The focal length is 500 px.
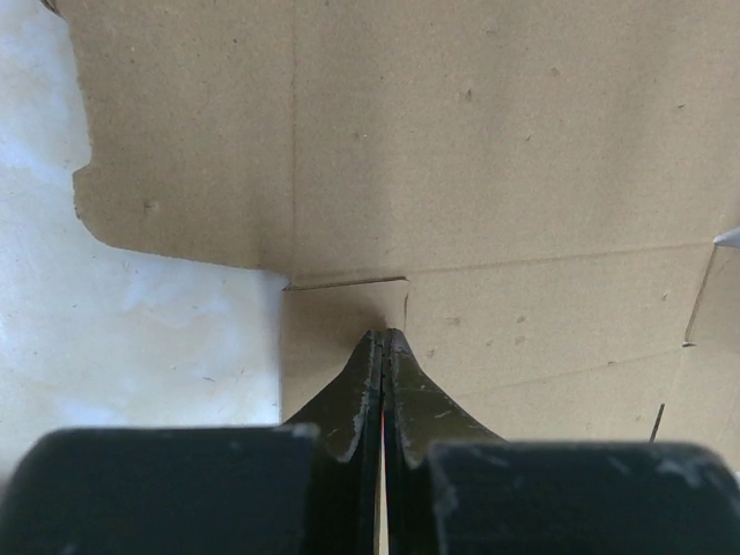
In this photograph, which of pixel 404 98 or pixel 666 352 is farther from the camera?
pixel 666 352

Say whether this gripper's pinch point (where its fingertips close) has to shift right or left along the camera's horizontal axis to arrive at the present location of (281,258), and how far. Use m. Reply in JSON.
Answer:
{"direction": "left", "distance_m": 0.027}

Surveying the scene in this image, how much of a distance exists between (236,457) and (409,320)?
0.125 meters

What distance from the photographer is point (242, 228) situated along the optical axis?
126mm

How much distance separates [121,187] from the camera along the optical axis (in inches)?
4.45

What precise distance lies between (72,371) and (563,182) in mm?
149

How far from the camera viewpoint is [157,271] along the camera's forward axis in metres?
0.124

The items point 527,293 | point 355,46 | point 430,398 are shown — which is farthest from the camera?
point 527,293

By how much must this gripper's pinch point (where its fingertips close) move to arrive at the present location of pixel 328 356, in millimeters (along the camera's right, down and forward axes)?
(-16, 4, 1)

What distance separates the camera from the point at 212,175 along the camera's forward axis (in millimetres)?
118

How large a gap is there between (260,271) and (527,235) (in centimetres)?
8.5

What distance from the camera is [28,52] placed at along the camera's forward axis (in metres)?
0.099

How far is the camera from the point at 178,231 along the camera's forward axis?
12.1cm

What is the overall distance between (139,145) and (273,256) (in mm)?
41

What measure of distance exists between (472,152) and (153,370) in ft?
0.346

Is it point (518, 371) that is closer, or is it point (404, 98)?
point (404, 98)

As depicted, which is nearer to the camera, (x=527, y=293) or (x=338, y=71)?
(x=338, y=71)

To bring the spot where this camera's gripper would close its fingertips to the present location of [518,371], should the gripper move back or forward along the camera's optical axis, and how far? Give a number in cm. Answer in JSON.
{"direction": "forward", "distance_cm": 3.4}

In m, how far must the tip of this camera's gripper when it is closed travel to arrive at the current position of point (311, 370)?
0.023

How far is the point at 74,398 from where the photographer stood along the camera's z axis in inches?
5.07

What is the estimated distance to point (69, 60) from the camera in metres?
0.102

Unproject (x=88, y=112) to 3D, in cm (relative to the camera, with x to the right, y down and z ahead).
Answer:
(-5.9, -3.5, 10.5)

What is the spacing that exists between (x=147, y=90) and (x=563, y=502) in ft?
0.364

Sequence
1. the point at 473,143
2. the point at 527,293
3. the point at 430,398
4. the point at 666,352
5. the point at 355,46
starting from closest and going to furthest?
the point at 430,398
the point at 355,46
the point at 473,143
the point at 527,293
the point at 666,352

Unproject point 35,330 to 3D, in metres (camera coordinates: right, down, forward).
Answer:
(-0.079, 0.012, 0.119)

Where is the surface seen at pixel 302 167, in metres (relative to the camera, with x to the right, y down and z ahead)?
(-0.017, -0.028, 0.125)

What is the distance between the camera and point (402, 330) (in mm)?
156
